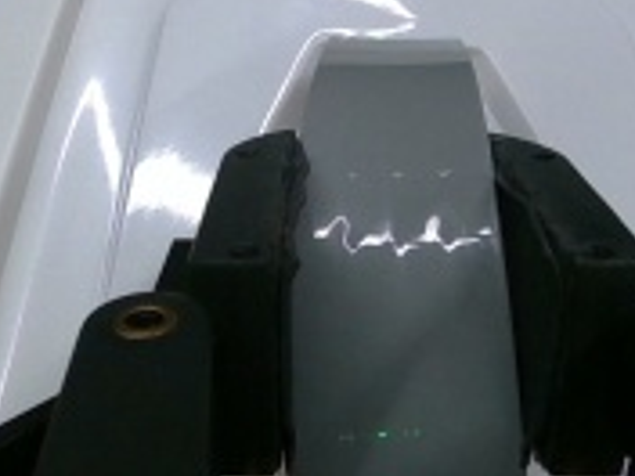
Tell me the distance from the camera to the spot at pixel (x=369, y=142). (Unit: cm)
About 11 cm.
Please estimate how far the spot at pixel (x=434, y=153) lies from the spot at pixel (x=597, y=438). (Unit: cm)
About 4 cm.
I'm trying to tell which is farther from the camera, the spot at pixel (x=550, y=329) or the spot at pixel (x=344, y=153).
The spot at pixel (x=344, y=153).
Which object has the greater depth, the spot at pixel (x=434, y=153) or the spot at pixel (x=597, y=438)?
The spot at pixel (x=434, y=153).
